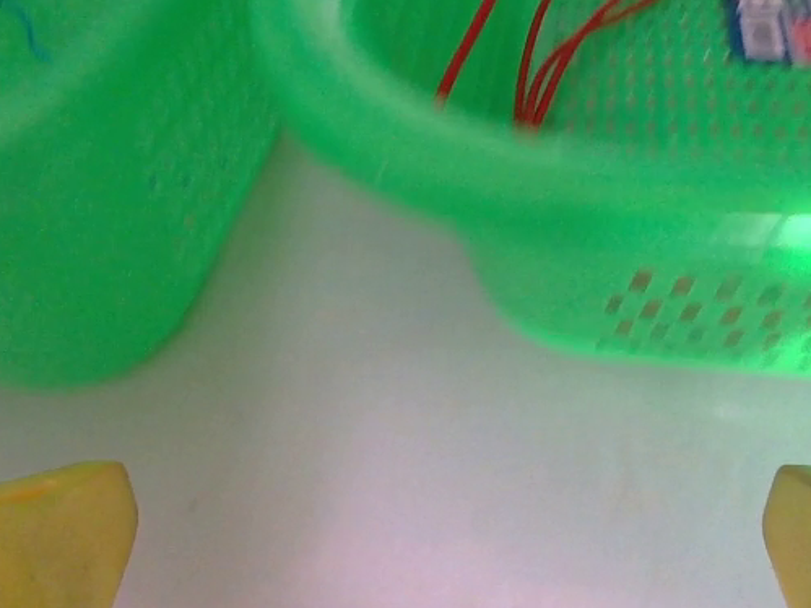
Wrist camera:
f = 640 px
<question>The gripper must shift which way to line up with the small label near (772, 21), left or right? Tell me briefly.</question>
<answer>To bring the tool in line with the small label near (772, 21), nudge it right.</answer>
